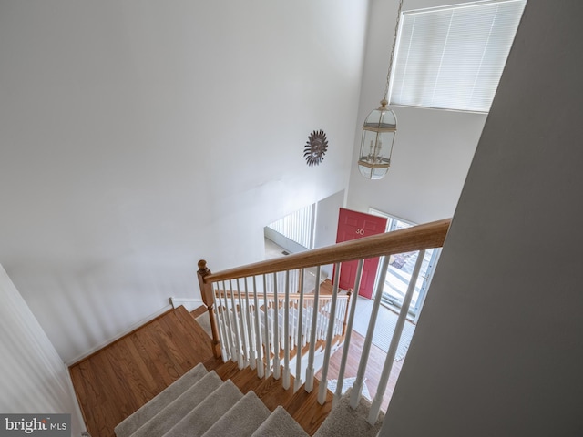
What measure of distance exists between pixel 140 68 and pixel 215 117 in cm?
75

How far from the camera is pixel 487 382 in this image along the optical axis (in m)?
0.50

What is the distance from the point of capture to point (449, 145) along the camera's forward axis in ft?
12.6

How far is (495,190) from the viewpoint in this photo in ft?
1.35

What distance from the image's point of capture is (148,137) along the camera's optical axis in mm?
2336

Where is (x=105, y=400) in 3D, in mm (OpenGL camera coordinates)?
(-1522, -1485, -2174)

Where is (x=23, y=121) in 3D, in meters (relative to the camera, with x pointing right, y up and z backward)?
(-1.75, 0.63, -1.74)

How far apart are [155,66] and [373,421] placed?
2767 millimetres

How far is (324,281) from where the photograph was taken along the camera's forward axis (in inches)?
207

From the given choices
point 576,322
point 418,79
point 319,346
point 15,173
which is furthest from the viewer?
point 418,79

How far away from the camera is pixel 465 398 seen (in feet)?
1.80

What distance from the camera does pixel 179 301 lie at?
3.15m

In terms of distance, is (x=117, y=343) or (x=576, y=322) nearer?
(x=576, y=322)

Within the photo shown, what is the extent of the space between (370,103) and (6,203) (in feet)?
14.9

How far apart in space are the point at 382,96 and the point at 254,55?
2338 millimetres

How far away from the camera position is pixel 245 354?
71.1 inches

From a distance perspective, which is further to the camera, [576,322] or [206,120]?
[206,120]

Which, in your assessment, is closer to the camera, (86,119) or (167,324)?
(86,119)

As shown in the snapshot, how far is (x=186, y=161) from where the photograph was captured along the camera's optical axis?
265 centimetres

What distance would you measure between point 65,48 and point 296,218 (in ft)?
16.2

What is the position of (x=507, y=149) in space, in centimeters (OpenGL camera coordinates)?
(31, 10, -38)

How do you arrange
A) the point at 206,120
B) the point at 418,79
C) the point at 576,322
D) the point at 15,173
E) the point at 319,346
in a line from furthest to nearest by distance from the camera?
the point at 418,79, the point at 319,346, the point at 206,120, the point at 15,173, the point at 576,322

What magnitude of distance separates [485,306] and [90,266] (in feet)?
9.16
